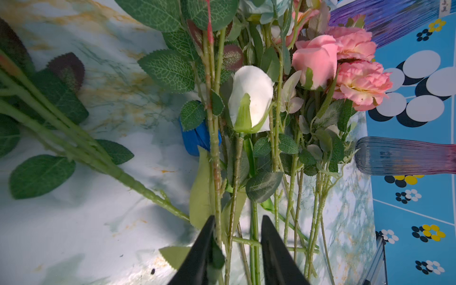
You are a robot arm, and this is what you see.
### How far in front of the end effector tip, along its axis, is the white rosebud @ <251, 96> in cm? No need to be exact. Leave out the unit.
8

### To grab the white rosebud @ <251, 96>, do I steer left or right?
right

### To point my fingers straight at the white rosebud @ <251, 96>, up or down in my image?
up

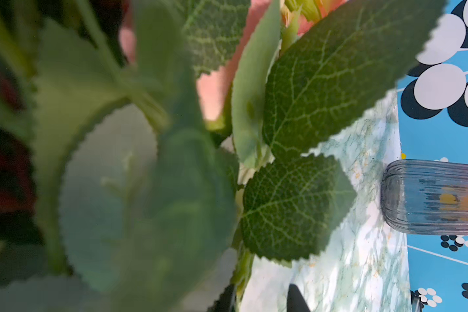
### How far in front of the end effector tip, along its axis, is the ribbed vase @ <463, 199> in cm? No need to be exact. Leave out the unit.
16

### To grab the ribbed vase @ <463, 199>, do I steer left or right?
right

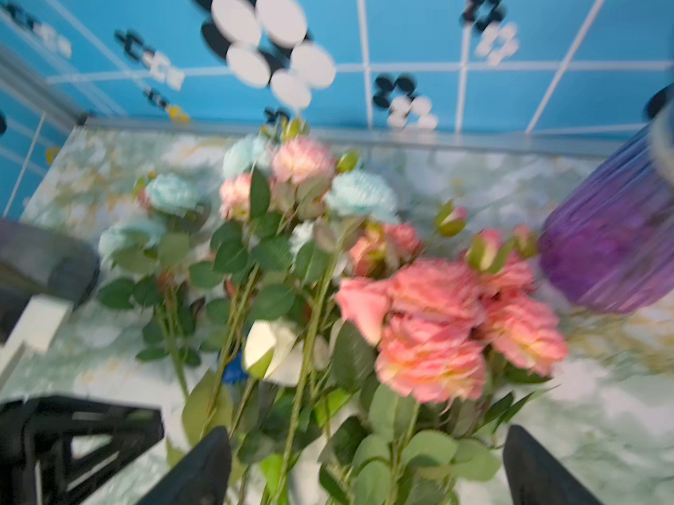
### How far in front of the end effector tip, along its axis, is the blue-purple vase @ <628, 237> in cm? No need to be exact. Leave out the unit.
13

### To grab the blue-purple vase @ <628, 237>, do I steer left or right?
right

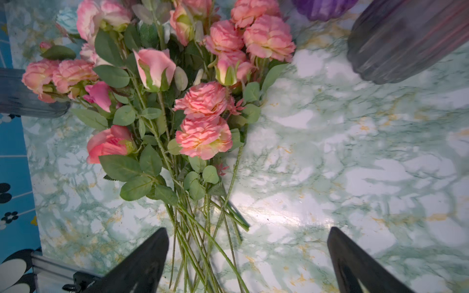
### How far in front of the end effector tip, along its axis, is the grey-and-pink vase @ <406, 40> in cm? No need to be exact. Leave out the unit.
13

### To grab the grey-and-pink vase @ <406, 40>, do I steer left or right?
right

